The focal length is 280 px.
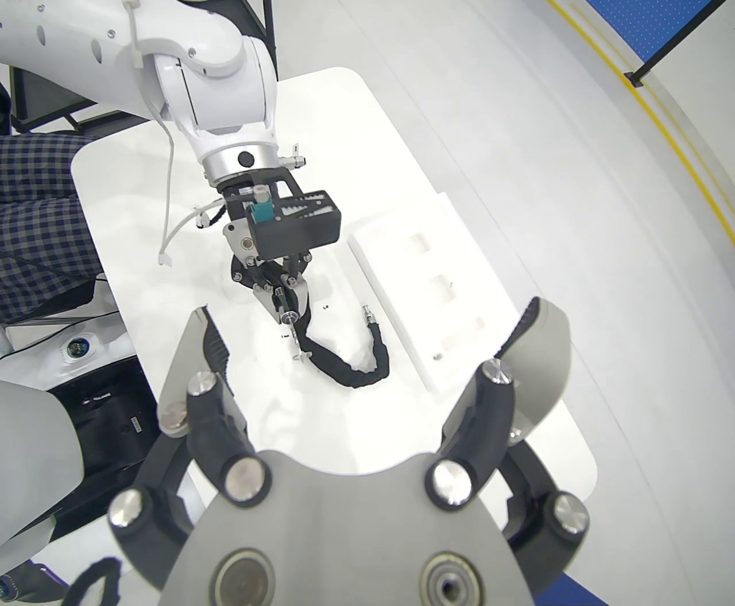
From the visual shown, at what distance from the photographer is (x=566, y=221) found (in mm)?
1400

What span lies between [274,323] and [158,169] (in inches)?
13.74

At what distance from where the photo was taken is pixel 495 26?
1.748 m

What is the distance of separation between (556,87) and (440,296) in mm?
2163

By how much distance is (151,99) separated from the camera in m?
0.219

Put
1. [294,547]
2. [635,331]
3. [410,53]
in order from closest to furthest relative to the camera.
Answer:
[294,547] → [635,331] → [410,53]

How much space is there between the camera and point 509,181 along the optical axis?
1405 mm

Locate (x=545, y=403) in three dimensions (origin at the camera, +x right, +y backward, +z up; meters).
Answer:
(0.057, -0.082, -0.034)

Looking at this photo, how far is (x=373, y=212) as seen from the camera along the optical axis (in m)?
0.521

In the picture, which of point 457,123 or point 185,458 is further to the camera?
point 457,123

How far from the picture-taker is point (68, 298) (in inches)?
20.57

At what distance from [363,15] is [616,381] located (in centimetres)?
243.0

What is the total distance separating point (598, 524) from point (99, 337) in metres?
1.883

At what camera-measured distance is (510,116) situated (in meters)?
1.531

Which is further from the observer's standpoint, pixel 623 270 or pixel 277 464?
pixel 623 270

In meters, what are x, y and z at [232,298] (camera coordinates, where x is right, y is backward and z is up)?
(-0.210, -0.446, -0.008)

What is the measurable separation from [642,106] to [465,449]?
3108 mm

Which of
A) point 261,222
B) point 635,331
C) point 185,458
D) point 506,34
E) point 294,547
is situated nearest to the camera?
point 294,547

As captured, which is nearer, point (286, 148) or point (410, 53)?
point (286, 148)

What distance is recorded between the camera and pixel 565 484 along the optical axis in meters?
0.466

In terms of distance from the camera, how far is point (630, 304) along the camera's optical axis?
4.365 ft

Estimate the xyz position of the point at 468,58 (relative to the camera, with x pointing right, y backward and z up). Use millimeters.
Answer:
(666, -1602, 1457)

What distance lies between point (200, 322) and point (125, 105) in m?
0.253
